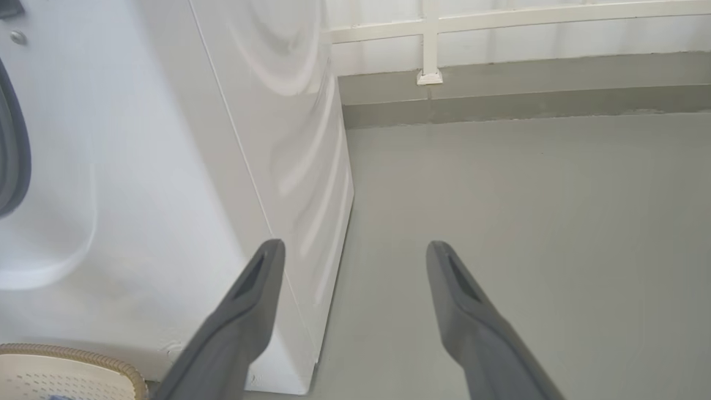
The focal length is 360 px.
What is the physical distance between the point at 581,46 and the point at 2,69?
4.403ft

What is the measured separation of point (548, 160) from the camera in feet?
2.711

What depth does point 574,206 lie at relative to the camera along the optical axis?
69.0 centimetres

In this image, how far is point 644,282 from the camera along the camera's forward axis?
1.764 feet

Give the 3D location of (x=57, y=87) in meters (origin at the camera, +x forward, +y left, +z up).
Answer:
(0.228, 0.195, 0.074)

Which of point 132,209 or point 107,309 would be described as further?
point 107,309

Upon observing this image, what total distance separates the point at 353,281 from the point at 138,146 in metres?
0.435

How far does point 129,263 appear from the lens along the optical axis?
0.304 metres

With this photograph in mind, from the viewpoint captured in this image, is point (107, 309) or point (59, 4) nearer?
point (59, 4)

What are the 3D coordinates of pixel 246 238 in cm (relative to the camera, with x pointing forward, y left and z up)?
(28.7, 8.9, -3.1)

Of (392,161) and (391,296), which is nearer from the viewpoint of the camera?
(391,296)

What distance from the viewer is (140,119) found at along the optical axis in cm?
21.6

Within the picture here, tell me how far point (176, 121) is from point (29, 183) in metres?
0.188

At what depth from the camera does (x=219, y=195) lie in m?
0.252

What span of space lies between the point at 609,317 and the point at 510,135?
54.8 cm

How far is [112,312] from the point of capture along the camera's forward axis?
359 mm

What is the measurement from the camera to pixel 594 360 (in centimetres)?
45.2
